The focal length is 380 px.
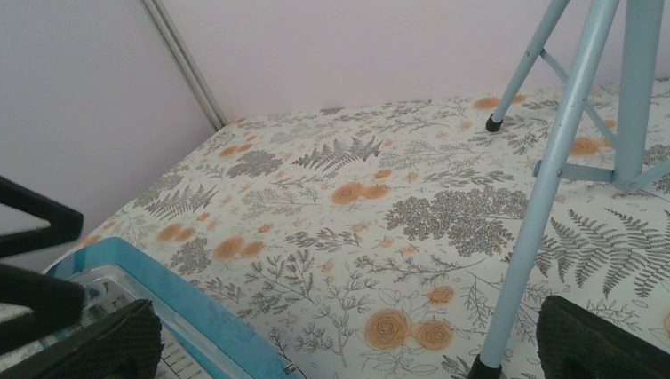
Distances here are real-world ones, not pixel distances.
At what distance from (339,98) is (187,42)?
1.260 ft

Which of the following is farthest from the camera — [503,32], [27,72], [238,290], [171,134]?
[171,134]

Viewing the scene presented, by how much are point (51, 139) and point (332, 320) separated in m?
0.635

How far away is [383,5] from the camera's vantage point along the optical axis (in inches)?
23.43

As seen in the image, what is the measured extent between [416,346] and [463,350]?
0.037 m

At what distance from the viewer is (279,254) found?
45.7 cm

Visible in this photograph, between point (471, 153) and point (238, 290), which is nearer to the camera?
point (238, 290)

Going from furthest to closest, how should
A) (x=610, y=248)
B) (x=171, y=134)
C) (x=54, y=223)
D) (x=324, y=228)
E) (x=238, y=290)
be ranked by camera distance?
(x=171, y=134), (x=324, y=228), (x=238, y=290), (x=610, y=248), (x=54, y=223)

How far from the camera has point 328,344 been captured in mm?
333

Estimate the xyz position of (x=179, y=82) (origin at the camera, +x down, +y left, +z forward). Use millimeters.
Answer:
(-248, 358, 884)

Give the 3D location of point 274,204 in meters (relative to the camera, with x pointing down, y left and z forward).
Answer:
(0.022, 0.088, 0.555)

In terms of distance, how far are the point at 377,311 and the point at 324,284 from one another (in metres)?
0.070

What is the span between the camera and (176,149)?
2.890 ft

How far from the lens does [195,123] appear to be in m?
0.919

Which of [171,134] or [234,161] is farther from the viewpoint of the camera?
[171,134]

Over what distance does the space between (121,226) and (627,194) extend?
28.40 inches

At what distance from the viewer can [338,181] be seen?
54.5 centimetres

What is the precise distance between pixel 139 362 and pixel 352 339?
0.865ft

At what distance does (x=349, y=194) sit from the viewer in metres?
0.508

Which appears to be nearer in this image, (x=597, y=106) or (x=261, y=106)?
(x=597, y=106)

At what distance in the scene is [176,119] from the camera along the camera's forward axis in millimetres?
879

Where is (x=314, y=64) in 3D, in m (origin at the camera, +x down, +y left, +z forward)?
(-0.240, 0.040, 0.730)

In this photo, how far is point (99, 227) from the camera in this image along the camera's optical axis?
69.3 centimetres
